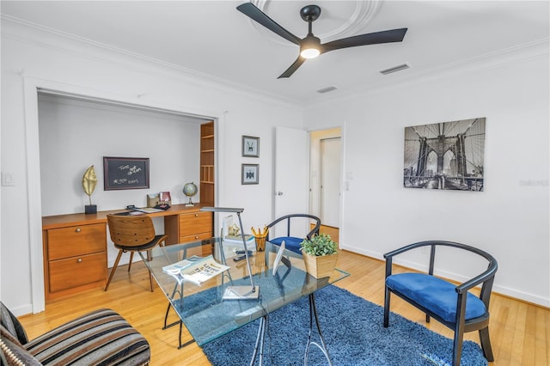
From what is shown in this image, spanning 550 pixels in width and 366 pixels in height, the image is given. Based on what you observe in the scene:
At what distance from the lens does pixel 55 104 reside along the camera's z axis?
9.88 ft

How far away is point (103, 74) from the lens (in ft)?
8.62

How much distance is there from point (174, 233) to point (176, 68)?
6.73 ft

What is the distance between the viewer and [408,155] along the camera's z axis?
3.37 m

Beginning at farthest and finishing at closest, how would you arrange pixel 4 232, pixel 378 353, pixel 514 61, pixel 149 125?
pixel 149 125
pixel 514 61
pixel 4 232
pixel 378 353

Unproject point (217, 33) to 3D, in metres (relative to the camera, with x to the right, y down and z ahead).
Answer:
(-0.49, -1.30, 2.30)

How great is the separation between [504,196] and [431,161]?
0.76 meters

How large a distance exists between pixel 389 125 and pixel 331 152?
243cm

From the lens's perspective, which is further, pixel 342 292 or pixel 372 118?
pixel 372 118

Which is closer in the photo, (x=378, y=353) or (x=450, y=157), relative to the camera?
(x=378, y=353)

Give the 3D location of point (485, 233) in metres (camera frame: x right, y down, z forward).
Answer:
(2.24, 0.53, 2.82)

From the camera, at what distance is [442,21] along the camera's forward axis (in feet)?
6.91

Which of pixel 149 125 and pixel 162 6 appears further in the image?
pixel 149 125

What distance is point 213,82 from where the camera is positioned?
346 centimetres

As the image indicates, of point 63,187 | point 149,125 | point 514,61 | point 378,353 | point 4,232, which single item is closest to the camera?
point 378,353

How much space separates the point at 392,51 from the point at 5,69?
3418 millimetres

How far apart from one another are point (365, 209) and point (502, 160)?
1639 mm

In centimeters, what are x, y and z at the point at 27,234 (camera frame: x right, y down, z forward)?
(-215, 45, 231)

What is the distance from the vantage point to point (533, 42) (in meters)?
2.42

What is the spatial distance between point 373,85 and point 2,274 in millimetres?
4393

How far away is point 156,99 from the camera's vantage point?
9.80ft

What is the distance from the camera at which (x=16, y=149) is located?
2232 millimetres

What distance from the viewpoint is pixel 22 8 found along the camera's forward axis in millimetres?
1981
